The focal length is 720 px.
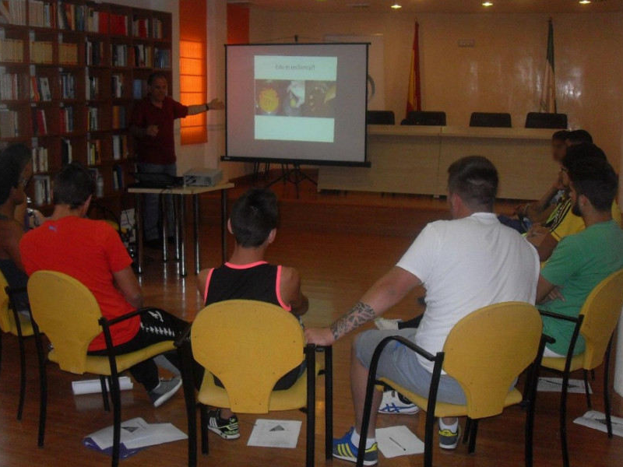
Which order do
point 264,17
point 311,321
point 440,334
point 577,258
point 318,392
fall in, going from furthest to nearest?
point 264,17, point 311,321, point 318,392, point 577,258, point 440,334

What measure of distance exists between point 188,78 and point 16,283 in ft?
20.0

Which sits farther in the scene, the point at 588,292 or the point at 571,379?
the point at 571,379

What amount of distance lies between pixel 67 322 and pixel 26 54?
14.1 ft

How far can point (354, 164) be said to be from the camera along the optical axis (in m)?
8.34

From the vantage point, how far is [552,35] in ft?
37.5

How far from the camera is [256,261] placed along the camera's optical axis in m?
2.76

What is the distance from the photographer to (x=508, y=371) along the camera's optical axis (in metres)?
2.44

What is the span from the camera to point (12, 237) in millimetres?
3567

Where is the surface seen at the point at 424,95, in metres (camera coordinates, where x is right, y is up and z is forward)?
(1.89, 2.32, 12.11)

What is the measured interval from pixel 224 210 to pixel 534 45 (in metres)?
7.54

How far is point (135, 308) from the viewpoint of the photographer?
3.24 metres

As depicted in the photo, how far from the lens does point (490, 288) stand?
2507mm

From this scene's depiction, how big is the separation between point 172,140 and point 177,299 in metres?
2.57

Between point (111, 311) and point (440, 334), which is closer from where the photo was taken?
point (440, 334)

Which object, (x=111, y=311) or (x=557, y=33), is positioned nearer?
(x=111, y=311)

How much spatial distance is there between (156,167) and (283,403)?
5.16 m

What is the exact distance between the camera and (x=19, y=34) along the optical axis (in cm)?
626

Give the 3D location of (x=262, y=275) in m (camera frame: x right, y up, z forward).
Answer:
(-0.18, -0.16, 2.68)

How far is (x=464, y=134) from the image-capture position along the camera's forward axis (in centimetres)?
833

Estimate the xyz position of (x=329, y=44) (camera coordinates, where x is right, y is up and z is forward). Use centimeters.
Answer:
(21, 214, 815)

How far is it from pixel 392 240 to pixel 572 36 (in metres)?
5.88

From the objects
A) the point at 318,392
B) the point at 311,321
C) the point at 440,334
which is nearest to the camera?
the point at 440,334
